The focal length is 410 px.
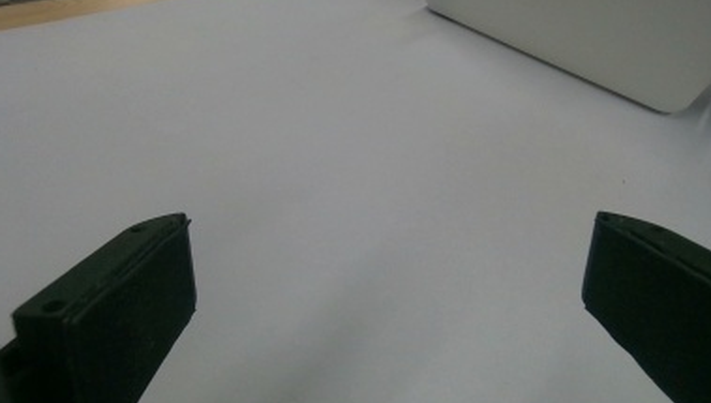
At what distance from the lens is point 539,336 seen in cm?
18.1

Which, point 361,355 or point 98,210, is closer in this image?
point 361,355

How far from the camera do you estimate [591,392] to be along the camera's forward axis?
16.7 cm

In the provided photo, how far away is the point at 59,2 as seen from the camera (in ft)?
1.234

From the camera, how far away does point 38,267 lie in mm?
169

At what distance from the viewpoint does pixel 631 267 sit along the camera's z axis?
0.262 feet

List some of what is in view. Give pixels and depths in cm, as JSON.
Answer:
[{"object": "tray", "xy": [593, 34], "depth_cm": 34.3}]

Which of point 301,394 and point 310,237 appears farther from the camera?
point 310,237

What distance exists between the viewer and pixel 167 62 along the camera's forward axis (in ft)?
0.971

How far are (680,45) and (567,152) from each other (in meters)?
0.130

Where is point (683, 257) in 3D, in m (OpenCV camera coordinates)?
(0.057, 0.010, 0.071)

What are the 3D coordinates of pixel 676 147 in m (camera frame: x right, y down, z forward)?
(0.244, -0.042, 0.314)

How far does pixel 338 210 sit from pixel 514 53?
281mm

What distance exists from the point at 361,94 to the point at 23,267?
0.735 ft

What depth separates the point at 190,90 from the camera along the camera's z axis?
27.5cm

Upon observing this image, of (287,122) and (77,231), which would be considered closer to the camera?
(77,231)

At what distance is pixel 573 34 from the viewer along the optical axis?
0.353 m

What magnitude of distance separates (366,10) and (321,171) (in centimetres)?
25.6
